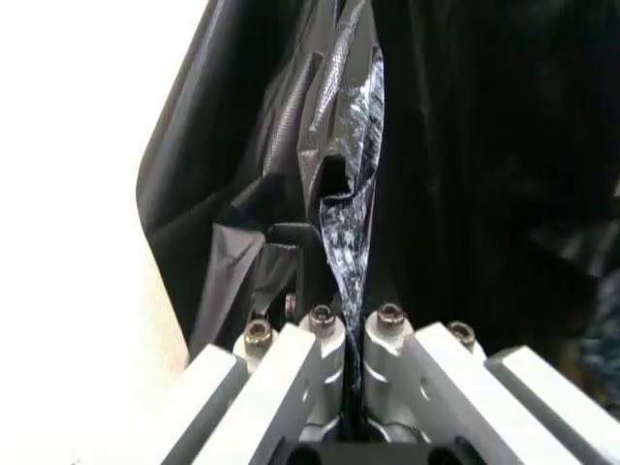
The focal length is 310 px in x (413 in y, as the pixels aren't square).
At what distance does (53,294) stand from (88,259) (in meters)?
0.029

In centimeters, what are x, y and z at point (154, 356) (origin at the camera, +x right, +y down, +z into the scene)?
(-11.8, 7.1, 24.2)

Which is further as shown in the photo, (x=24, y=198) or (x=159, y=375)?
(x=159, y=375)

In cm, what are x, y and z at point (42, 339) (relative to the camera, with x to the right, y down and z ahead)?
(-18.2, 5.4, 21.3)

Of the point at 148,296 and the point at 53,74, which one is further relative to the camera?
the point at 148,296

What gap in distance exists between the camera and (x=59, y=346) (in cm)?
21.8

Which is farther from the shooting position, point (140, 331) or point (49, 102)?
point (140, 331)

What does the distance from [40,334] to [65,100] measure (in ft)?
0.403

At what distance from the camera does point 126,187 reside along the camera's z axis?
197 mm

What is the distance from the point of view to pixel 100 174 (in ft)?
0.625

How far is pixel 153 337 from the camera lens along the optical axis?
0.236 metres

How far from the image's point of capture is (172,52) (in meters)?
0.181

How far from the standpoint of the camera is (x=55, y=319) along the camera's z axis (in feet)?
0.692

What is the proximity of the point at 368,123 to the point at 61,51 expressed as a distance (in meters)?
0.169

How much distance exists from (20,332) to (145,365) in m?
0.079

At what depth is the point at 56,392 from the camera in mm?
228

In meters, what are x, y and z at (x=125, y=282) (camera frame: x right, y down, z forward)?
(-0.126, 0.025, 0.217)

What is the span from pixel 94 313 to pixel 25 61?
4.80 inches

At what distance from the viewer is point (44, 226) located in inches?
7.52

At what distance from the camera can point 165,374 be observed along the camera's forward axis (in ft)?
0.816

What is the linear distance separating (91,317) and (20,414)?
0.078 meters
